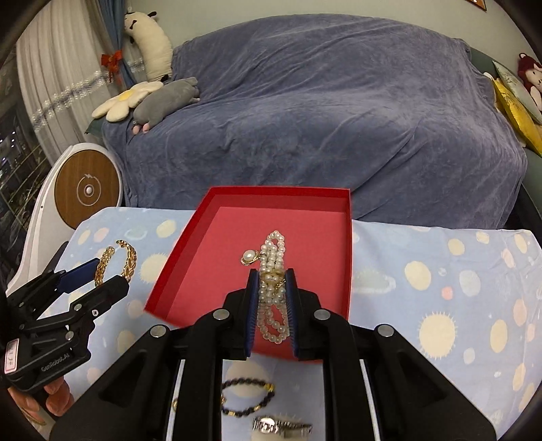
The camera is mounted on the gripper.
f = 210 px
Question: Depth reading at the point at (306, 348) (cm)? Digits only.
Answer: 6.0

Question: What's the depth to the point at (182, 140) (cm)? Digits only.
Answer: 81.3

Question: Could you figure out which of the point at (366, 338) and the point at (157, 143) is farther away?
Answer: point at (157, 143)

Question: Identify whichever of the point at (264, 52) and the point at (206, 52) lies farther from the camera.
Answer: point at (206, 52)

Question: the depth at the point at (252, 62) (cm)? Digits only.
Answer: 89.9

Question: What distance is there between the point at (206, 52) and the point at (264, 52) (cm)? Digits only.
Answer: 48.7

